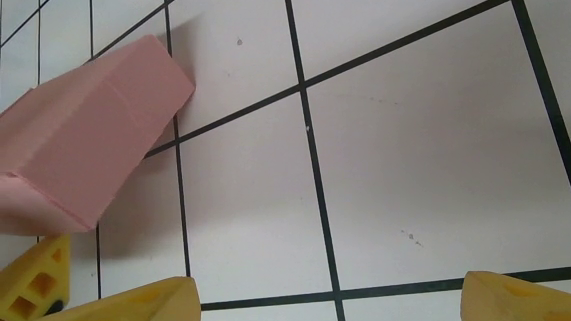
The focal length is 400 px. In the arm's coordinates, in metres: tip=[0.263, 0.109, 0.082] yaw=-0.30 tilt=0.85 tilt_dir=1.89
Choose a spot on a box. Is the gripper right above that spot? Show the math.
Box: pixel (89, 141)
Where the gripper would land: (433, 268)
Offset right in the image ≈ -0.142 m
Offset up in the image ≈ 0.059 m
Image right, in the arm's axes = (cos(yaw), sin(yaw)) = (cos(-0.30), sin(-0.30)) = (0.955, -0.296)
Image up, in the arm's axes = (-sin(yaw), cos(yaw)) = (0.296, 0.955)
Move = offset right · image right + offset up · image up = -0.142 · (0.955, -0.296) + 0.059 · (0.296, 0.955) = (-0.118, 0.098) m
Target = tip + move = (0.263, 0.109) + (-0.118, 0.098) = (0.145, 0.207) m
Length of the move = √((-0.118)² + 0.098²) = 0.153 m
Lined up (within 0.02 m)? 0.153 ≥ 0.02, so no
